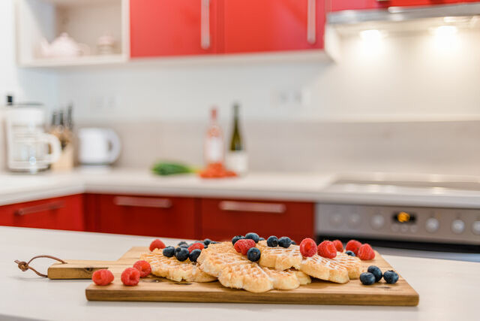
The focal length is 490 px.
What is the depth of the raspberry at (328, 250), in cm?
88.7
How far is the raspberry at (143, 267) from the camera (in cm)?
84.6
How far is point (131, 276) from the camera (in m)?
0.792
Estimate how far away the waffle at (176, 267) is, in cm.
83.4
